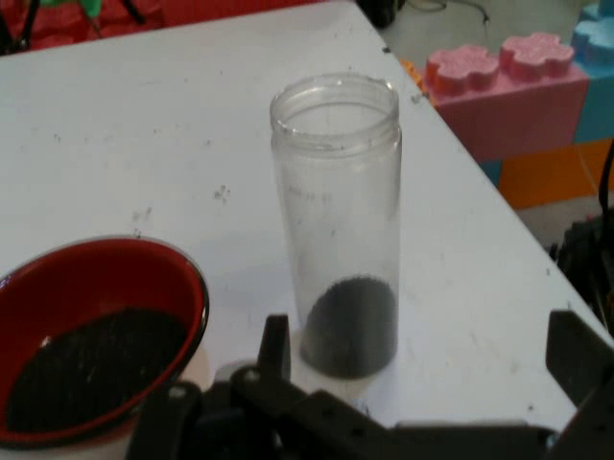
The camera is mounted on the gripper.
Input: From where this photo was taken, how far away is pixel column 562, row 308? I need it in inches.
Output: 15.5 inches
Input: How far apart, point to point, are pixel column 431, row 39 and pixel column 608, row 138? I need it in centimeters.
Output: 91.6 centimeters
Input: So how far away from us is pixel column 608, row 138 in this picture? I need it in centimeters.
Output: 122.7 centimeters
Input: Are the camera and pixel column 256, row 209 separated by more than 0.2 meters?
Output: Yes
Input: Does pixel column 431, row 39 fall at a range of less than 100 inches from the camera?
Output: Yes
